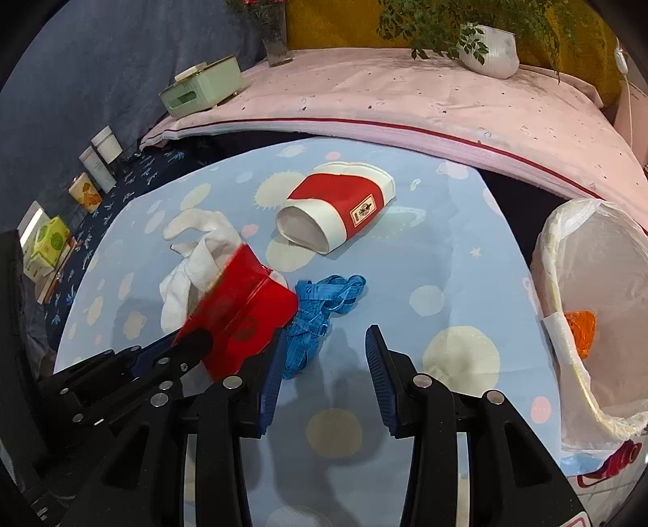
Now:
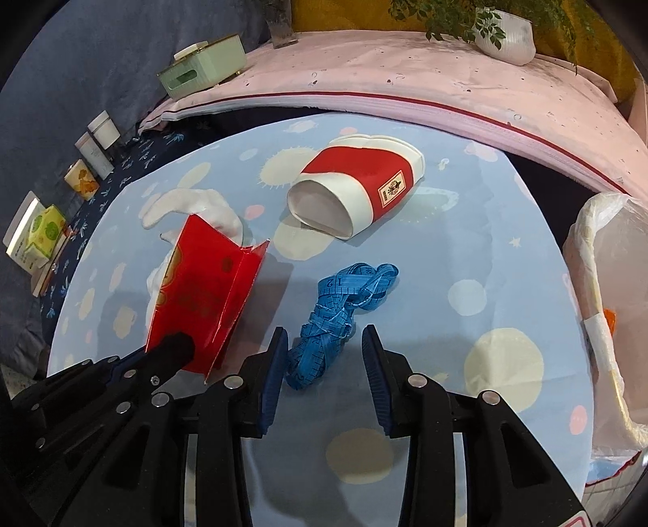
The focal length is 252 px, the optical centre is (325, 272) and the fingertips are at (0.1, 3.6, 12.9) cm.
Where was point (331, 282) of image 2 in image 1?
[310, 289]
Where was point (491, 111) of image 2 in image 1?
[462, 131]
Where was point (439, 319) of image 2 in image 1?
[401, 319]
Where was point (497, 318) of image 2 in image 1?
[453, 317]
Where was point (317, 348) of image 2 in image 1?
[300, 344]
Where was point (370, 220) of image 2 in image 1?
[344, 238]
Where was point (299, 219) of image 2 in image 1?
[287, 237]
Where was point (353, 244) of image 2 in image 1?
[331, 258]
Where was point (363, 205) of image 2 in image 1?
[337, 226]
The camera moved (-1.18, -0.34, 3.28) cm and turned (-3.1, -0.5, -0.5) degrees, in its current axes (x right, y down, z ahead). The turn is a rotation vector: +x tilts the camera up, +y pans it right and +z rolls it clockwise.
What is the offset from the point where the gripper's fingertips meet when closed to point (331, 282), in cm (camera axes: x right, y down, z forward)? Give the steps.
In image 1: (310, 289)
Lens distortion: small
Corrected for the turn = (310, 289) rotated by (3.1, 0.5, 0.5) degrees = (312, 275)
Parallax in x = 312 - 331 = -19 px
Pixels from centre = 312 - 325 = -13 px
Depth = (focal length * move right - pixels from centre * move ahead) / parallax = (252 * (-1.18) - (-13) * 3.28) / (-19) = (-297.36 - (-42.64)) / (-19) = -254.72 / (-19) = 13.4 cm
Right of the camera = (x - centre x) * depth / focal length = (331 - 325) * 13.4 / 252 = 0.3 cm
Down from the camera = (y - centre y) * depth / focal length = (282 - 272) * 13.4 / 252 = 0.5 cm
From the fingertips = (right, down, depth) - fingertips = (0.3, 0.5, 13.4) - (0.1, 3.6, 12.9) = (0.2, -3.1, 0.5) cm
Between the fingers? no
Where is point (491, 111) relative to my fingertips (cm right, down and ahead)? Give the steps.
In image 1: (462, 131)
Lens distortion: too large to triangulate
Depth by eye ~ 17.1 cm
Right of the camera ~ 16.5 cm
Down from the camera ~ -16.1 cm
From the fingertips = (right, down, depth) - fingertips = (16.5, -16.1, 17.1) - (0.1, 3.6, 12.9) = (16.4, -19.7, 4.2) cm
Between the fingers? no
